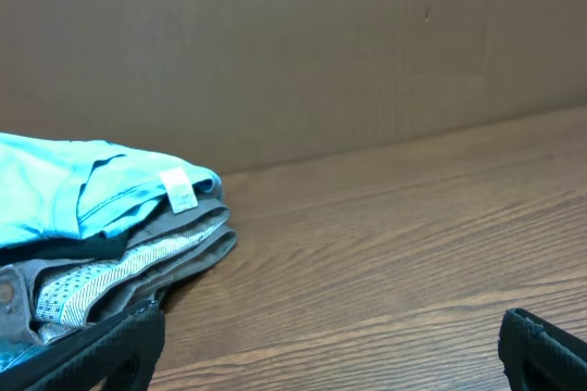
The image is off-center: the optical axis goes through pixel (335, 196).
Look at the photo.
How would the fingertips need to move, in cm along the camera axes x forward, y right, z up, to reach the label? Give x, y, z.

(28.0, -16.9, 5.2)

